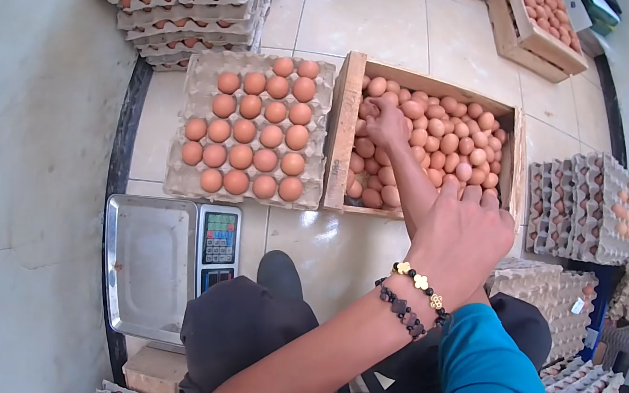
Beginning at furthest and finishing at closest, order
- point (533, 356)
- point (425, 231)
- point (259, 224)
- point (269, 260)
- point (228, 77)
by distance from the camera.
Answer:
1. point (259, 224)
2. point (269, 260)
3. point (228, 77)
4. point (533, 356)
5. point (425, 231)

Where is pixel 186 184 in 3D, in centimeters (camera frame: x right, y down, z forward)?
(-25.1, -2.5, 53.3)

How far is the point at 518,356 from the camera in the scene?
189 mm

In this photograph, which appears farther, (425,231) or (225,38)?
(225,38)

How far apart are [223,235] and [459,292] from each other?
544 mm

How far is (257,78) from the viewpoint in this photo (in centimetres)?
52.6

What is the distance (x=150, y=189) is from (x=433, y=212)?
0.70 metres

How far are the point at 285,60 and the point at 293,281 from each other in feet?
1.58

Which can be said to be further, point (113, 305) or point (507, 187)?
point (507, 187)

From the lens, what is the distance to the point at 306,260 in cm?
69.8

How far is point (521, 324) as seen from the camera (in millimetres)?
327

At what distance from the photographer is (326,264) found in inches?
27.72

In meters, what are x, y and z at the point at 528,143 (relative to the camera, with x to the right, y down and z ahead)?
(0.747, -0.197, 0.809)

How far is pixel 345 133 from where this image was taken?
581 millimetres

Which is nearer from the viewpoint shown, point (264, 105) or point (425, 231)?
point (425, 231)

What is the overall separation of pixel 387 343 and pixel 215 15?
1.912 ft

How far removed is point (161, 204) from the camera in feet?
1.85

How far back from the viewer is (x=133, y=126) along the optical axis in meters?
0.65

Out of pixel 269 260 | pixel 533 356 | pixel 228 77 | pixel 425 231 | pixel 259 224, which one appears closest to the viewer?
pixel 425 231

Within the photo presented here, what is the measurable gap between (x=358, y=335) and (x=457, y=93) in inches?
27.18

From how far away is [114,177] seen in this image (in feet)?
1.95

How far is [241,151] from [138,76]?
42.2 cm

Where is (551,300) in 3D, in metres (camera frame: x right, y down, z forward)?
(0.623, 0.268, 0.541)
